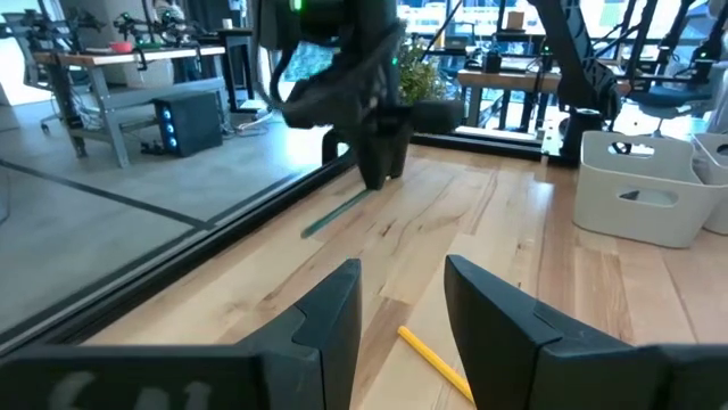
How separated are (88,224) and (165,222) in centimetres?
48.2

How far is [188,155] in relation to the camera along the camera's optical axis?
3580mm

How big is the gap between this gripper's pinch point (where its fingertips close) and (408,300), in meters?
0.247

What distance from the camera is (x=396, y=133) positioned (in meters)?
0.365

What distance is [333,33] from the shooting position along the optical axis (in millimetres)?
316

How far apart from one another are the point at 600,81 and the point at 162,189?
304.9 centimetres

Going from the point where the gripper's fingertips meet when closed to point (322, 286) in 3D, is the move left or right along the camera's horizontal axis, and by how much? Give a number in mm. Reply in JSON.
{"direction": "left", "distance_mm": 20}

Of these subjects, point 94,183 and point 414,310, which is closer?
point 414,310

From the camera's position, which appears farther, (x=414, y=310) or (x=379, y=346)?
(x=414, y=310)

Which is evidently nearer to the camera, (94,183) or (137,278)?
(137,278)

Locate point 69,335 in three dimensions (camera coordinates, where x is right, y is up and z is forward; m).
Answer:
(-0.236, -0.100, 0.288)

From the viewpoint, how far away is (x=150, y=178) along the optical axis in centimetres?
309.9

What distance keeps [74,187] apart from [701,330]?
145.61 inches

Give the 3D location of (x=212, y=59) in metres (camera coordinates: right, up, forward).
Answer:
(-1.714, 1.640, 4.035)

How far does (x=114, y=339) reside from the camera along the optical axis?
299 mm

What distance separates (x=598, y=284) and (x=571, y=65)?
1.189 ft

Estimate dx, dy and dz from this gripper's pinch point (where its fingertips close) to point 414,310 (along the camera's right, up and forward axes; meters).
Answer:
(0.032, -0.073, 0.224)

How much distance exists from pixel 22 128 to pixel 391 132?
18.134 feet

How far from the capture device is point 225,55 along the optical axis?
4.153 metres

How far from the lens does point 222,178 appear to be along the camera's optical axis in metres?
3.129

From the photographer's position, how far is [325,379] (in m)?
0.060

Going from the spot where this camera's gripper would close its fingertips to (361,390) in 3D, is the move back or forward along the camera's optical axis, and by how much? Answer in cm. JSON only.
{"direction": "forward", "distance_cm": 15.1}

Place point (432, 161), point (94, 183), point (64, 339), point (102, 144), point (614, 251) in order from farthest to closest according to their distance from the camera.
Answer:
point (102, 144)
point (94, 183)
point (432, 161)
point (614, 251)
point (64, 339)

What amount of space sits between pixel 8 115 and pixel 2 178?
159.8cm

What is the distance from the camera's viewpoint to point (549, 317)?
6.7cm

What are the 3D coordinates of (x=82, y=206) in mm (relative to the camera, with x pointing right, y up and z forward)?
(-2030, 15, 2595)

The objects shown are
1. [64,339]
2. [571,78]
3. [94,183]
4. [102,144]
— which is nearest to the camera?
[64,339]
